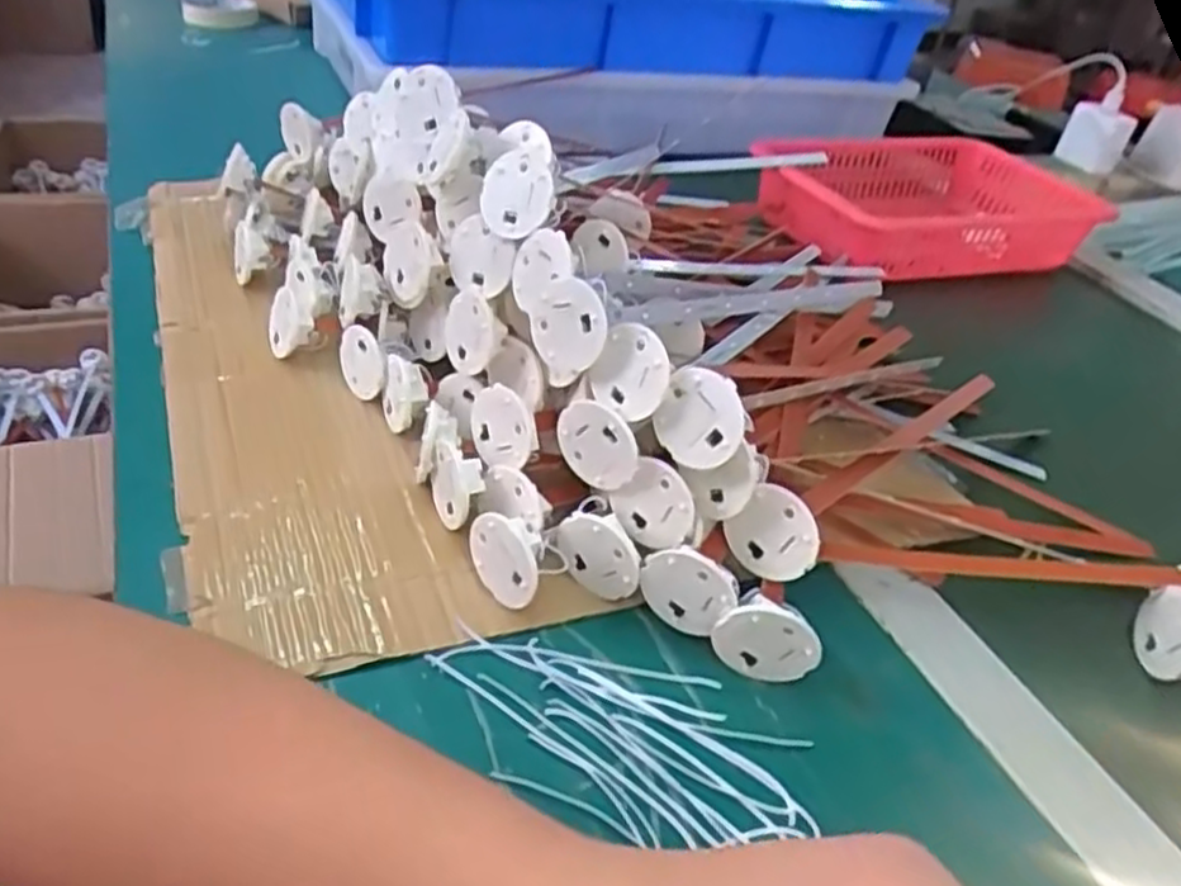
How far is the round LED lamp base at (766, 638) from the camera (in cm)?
34.4
